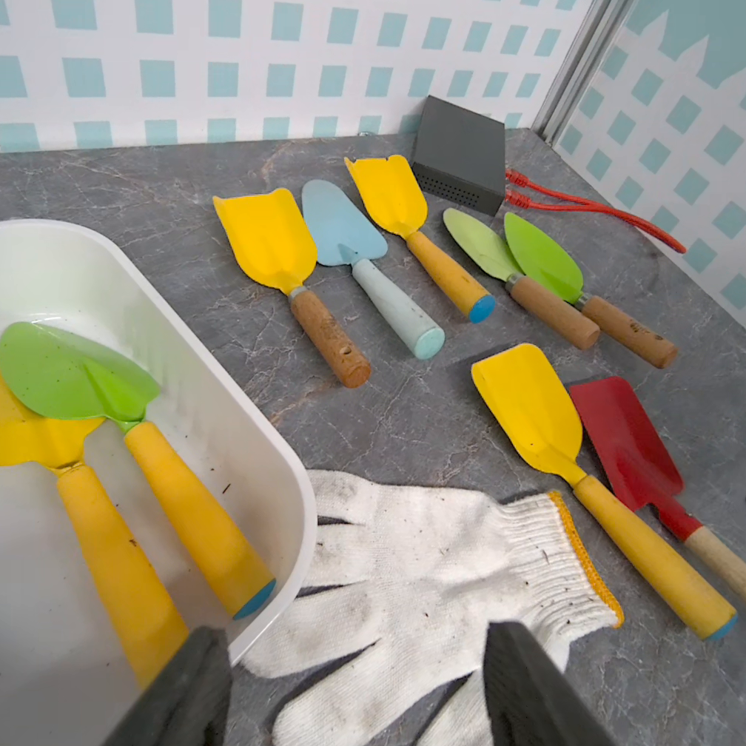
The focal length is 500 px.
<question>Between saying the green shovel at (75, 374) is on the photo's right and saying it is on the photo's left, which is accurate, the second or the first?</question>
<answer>the second</answer>
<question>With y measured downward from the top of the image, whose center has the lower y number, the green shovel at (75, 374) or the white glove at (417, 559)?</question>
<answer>the green shovel</answer>
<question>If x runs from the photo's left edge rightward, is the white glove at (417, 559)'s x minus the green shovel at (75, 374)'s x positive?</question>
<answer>yes</answer>
